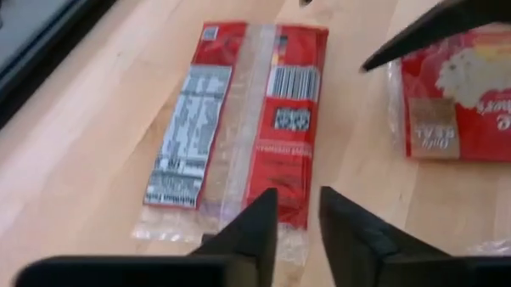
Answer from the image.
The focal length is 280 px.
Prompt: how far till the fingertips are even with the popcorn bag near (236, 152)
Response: around 7.3 cm

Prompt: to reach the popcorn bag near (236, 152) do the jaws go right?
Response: no

